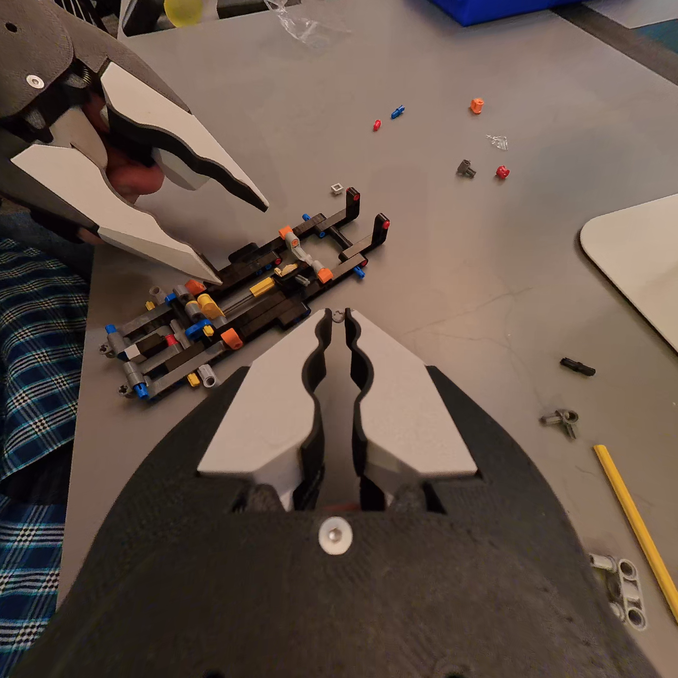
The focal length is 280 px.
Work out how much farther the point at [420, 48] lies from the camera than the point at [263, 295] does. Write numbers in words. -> Fifteen centimetres.
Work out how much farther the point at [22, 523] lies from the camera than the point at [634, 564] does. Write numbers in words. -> Three centimetres.
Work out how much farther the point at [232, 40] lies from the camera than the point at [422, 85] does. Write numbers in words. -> Seven centimetres.
